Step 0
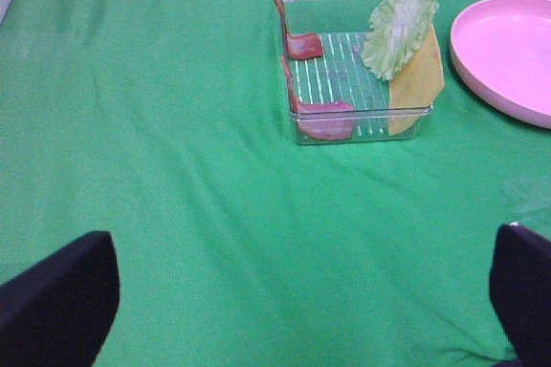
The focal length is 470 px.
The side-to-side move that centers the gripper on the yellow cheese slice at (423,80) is 11.8 centimetres to the right.
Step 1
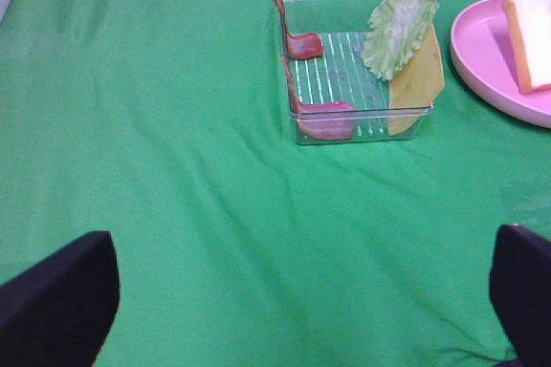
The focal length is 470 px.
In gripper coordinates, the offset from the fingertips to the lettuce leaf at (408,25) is 11.3 centimetres to the right, 0.6 centimetres up and 39.7 centimetres forward.
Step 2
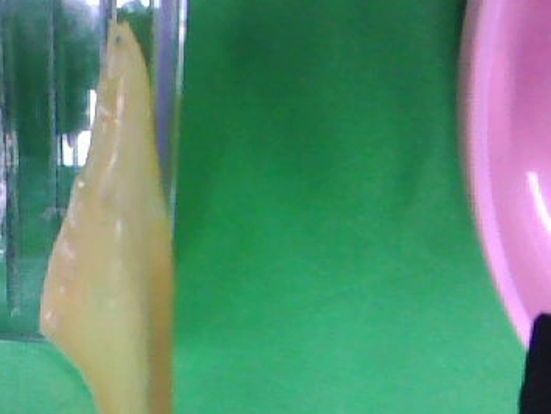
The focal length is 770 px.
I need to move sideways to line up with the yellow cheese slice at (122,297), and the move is 1.8 centimetres to the left.
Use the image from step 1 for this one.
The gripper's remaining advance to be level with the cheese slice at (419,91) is 33.3 centimetres.
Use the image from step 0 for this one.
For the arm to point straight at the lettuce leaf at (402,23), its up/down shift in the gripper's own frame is 0.7 centimetres up.
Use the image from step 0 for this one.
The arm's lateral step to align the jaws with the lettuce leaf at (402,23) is 11.0 centimetres to the right.
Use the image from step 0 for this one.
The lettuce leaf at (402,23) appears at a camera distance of 50.3 centimetres.
